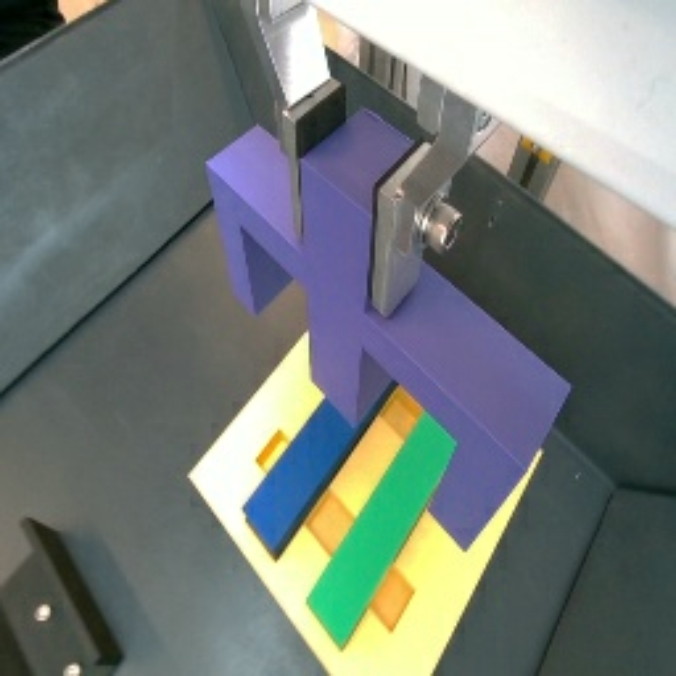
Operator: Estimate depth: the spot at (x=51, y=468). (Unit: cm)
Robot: Approximately 42 centimetres
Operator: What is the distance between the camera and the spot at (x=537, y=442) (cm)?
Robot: Approximately 12 centimetres
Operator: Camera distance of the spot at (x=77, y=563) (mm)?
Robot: Approximately 388 millimetres
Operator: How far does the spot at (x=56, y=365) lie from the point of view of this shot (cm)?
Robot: Approximately 47 centimetres
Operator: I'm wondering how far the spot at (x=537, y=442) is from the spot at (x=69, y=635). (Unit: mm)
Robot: Approximately 414 millimetres
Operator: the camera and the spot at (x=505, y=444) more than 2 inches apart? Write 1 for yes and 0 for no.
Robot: 1
